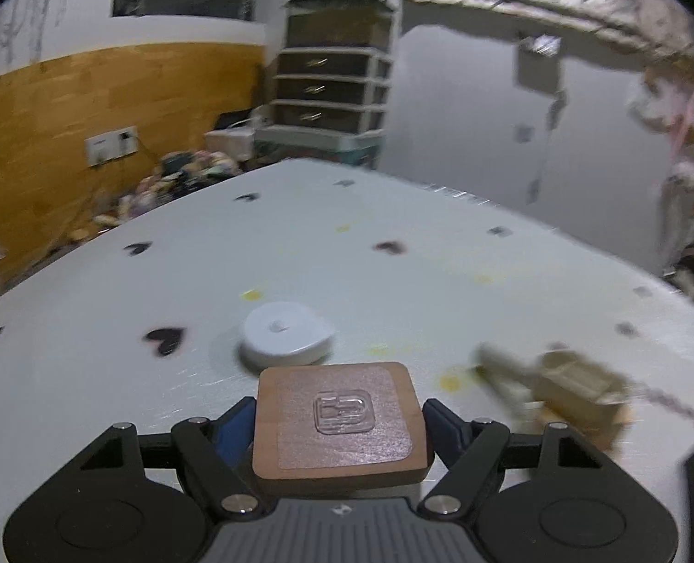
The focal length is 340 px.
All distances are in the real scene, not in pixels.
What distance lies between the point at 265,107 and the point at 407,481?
4.287ft

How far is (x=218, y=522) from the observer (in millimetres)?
53

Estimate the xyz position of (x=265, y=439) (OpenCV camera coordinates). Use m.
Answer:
(-0.030, 0.058, 0.115)

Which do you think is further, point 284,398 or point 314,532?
point 284,398

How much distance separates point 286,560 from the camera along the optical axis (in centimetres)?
4.1

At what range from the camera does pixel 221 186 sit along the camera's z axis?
501mm

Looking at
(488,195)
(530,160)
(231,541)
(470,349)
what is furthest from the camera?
(488,195)

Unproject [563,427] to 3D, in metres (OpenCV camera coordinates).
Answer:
(0.066, 0.042, 0.082)

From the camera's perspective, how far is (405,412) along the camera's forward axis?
0.13 meters

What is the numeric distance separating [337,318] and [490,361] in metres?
0.11

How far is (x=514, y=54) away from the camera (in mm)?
809

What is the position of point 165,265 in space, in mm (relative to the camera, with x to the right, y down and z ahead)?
(-171, -19, 295)

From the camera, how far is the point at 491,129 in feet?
3.18

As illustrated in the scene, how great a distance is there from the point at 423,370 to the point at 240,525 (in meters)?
0.18

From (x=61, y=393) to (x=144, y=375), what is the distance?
65 millimetres

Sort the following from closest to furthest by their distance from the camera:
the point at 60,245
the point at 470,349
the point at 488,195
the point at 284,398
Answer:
the point at 284,398, the point at 470,349, the point at 60,245, the point at 488,195

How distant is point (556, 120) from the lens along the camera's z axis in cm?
84.4

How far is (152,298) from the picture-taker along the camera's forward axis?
0.25m

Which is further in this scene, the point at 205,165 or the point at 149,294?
the point at 205,165

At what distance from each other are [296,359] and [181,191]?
0.77 m

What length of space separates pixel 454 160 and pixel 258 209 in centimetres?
86.5

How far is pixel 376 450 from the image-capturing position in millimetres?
113

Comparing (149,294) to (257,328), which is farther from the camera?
(149,294)
